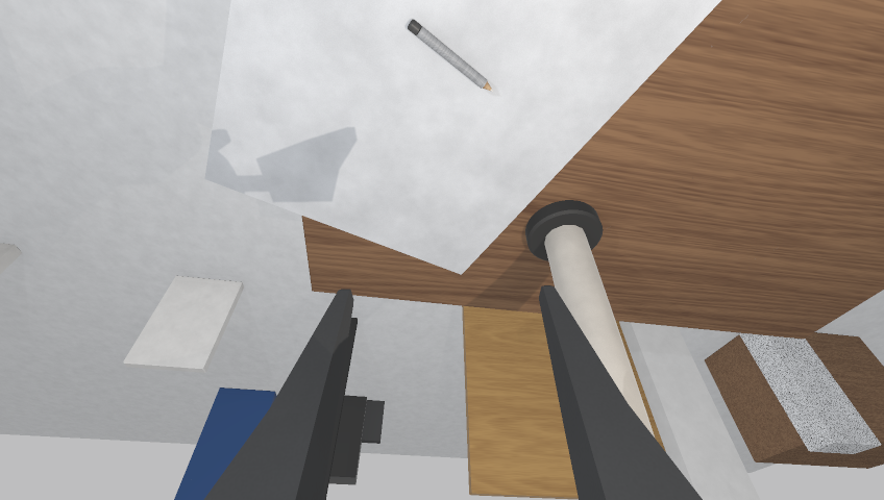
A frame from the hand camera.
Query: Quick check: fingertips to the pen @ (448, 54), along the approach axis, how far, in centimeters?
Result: Around 25.5cm to go.
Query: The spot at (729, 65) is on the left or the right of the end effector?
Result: Right!
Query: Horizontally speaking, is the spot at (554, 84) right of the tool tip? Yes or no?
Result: Yes
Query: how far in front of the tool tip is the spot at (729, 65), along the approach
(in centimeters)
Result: Close to 26.2cm.
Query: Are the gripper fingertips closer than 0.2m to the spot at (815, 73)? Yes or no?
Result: No
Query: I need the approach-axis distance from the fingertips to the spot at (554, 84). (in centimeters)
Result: The spot at (554, 84): 26.4cm.
